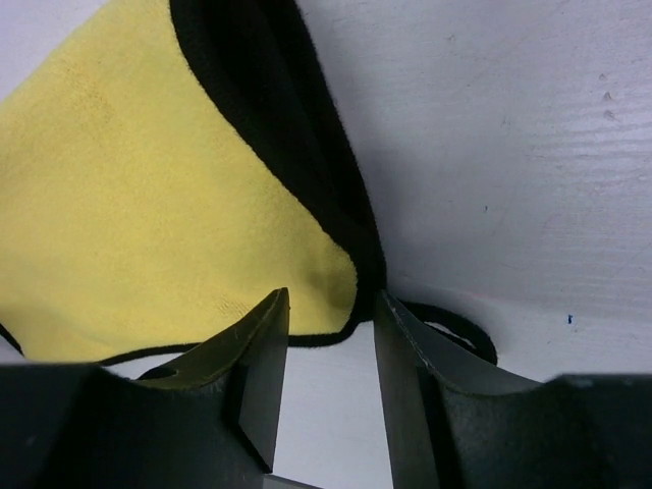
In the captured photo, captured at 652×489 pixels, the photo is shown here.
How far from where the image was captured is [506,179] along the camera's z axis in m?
0.126

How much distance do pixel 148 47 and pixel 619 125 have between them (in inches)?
5.85

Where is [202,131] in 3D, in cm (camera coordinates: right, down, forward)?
(-4.9, -4.4, 14.8)

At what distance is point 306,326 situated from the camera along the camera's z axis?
6.81 inches

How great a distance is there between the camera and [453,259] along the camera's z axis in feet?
0.481

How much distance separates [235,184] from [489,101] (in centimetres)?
9.3

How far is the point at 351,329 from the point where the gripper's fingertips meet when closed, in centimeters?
2.5

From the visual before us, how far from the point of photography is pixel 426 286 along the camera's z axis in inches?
6.18

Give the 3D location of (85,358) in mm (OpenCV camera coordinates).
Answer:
(-170, 73, 271)

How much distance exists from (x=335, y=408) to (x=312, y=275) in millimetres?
97

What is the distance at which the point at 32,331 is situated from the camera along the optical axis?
0.907 feet

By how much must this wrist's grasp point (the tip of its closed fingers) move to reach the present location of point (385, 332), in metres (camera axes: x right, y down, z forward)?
(0.017, 0.006, -0.030)

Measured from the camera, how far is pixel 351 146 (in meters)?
0.138

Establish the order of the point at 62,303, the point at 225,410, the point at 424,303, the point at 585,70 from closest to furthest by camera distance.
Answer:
the point at 225,410, the point at 585,70, the point at 424,303, the point at 62,303

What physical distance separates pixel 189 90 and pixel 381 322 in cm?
10.4

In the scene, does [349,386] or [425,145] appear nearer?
[425,145]

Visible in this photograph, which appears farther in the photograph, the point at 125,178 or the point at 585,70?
the point at 125,178

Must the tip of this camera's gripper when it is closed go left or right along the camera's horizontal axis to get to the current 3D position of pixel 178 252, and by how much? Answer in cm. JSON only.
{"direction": "left", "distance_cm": 7.0}

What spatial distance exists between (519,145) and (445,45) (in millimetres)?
36

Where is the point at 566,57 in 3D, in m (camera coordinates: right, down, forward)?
(0.061, -0.051, 0.104)

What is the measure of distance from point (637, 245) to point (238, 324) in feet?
0.401

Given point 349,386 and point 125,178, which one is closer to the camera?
point 125,178

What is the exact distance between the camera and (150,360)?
0.848 ft

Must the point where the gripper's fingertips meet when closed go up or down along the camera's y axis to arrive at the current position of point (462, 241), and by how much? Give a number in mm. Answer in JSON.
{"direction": "up", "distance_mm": 21}

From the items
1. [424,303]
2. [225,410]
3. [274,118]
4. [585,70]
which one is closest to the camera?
[225,410]

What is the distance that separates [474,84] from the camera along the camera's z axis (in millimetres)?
115

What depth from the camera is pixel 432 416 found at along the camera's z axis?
62mm
